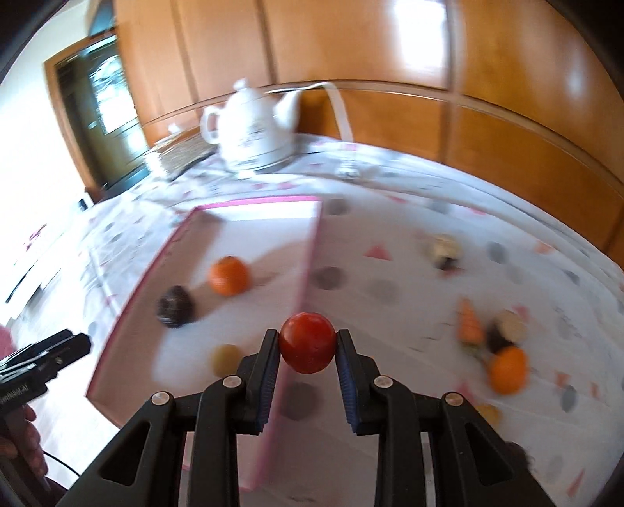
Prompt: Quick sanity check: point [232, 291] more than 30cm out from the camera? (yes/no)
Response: No.

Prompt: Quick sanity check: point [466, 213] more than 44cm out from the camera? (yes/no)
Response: No.

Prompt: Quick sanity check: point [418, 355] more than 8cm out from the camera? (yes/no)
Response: Yes.

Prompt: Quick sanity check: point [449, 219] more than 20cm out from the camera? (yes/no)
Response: Yes.

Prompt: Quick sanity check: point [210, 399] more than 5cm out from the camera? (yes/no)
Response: Yes.

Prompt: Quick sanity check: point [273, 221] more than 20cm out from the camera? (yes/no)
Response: Yes.

